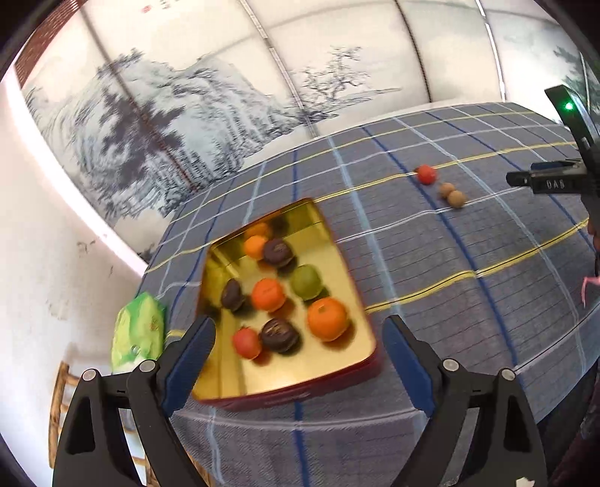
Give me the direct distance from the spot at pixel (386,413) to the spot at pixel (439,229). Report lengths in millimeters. approximately 214 mm
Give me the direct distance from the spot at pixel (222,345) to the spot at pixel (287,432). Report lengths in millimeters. approximately 134 mm
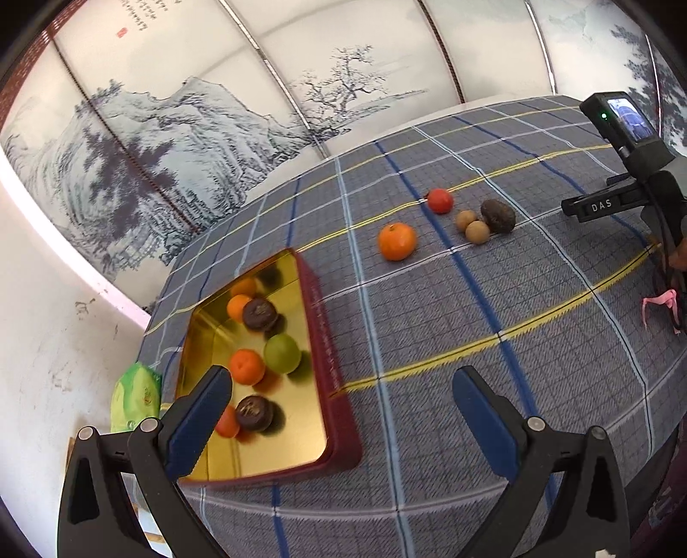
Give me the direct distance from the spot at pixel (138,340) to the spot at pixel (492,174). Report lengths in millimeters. approximately 1335 mm
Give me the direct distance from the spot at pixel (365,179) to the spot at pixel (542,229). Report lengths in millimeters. approximately 313 mm
